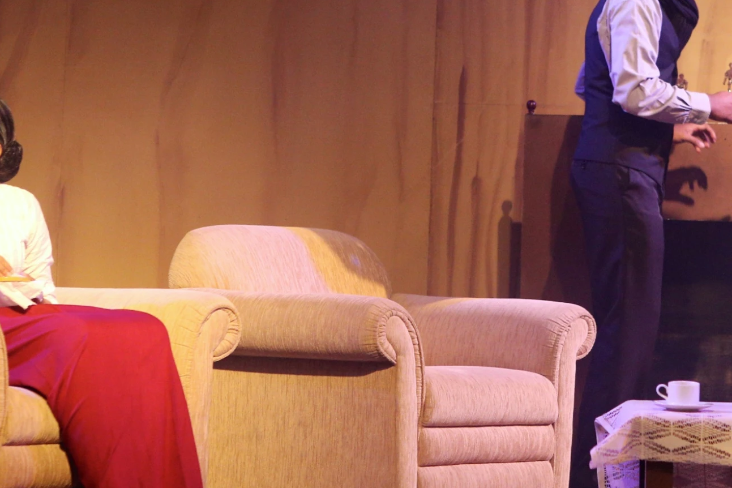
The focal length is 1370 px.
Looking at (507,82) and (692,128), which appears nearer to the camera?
(692,128)

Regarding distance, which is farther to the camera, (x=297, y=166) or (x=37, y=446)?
(x=297, y=166)

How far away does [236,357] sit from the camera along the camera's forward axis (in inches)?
145

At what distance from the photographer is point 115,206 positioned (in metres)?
5.22

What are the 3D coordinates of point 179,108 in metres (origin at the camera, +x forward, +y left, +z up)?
(5.18, 0.70, 0.51)

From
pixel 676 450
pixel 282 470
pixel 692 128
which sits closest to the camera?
pixel 676 450

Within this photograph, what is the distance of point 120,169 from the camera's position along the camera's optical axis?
521 centimetres

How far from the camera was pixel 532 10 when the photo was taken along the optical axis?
507cm

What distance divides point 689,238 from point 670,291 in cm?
20

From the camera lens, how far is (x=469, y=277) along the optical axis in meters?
5.12

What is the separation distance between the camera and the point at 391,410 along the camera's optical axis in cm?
342

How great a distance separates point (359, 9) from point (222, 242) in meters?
1.51

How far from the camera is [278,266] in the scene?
13.3 feet

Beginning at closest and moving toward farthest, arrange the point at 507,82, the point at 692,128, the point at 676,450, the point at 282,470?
1. the point at 676,450
2. the point at 282,470
3. the point at 692,128
4. the point at 507,82

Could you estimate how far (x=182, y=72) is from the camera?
5.17 m

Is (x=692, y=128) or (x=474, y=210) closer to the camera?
(x=692, y=128)

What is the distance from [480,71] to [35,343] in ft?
8.44

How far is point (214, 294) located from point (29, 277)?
427mm

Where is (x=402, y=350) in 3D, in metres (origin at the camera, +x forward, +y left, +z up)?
(3.44, -0.09, -0.27)

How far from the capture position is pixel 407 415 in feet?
11.2

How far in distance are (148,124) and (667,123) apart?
2.02 m

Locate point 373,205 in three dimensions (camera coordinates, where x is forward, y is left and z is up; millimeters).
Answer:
(5144, -28, 144)

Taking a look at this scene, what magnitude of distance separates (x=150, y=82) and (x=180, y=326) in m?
2.20
